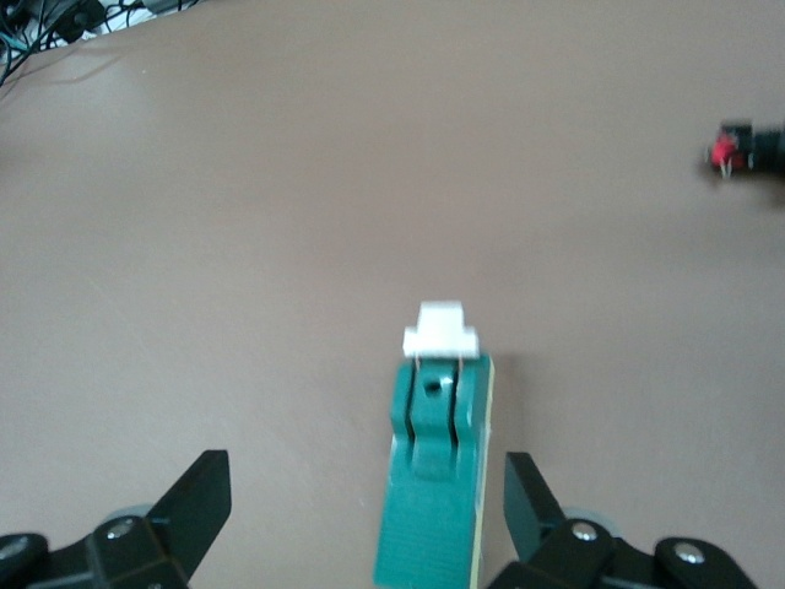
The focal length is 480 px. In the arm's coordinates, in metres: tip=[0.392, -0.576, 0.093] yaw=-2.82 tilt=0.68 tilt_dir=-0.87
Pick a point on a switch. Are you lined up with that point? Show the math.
Switch: pixel (436, 474)
Spot straight below the gripper: (420, 506)
Offset right in the picture ≈ 0.009 m
Offset up in the picture ≈ 0.013 m
Picture right, in the arm's axes = (cos(yaw), sin(yaw)) = (cos(-2.82), sin(-2.82)) = (-0.949, -0.316)
Picture up, in the arm's axes = (-sin(yaw), cos(yaw)) = (0.316, -0.949)
Move = offset right × picture right + offset up × picture up = 0.009 × (-0.949, -0.316) + 0.013 × (0.316, -0.949) = (-0.004, -0.015) m
New position = tip + move = (0.392, -0.576) + (-0.004, -0.015) = (0.388, -0.591) m
Length of the move = √((-0.004)² + (-0.015)²) = 0.016 m
Lined up (within 0.02 m)? 0.016 < 0.02, so yes
